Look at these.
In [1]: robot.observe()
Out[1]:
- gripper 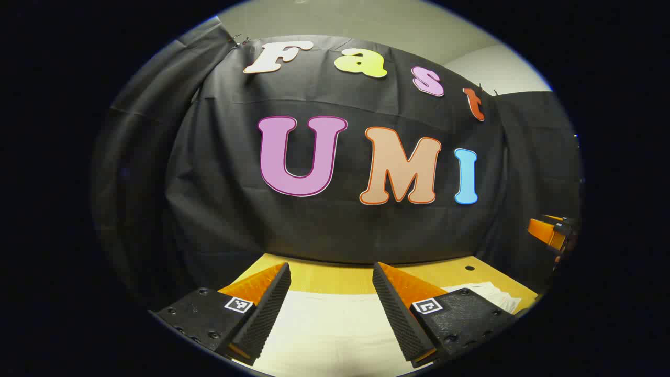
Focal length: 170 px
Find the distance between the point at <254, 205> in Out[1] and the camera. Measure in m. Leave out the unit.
0.563
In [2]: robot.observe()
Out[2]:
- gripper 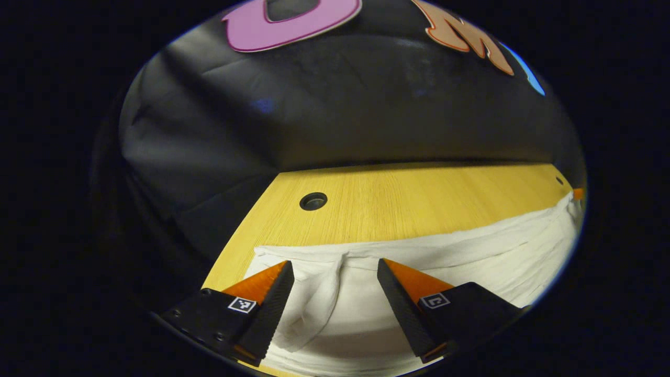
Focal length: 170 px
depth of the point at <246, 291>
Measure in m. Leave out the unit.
0.072
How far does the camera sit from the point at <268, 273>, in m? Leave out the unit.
0.103
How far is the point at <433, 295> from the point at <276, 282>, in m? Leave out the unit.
0.094
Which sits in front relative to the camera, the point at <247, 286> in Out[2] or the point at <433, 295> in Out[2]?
point at <433, 295> in Out[2]
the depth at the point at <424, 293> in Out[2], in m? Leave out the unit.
0.065
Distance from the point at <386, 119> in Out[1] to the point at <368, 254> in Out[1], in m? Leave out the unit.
0.576
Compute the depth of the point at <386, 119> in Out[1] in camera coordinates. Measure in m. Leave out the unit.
0.544
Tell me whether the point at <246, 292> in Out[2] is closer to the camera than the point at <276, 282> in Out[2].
Yes
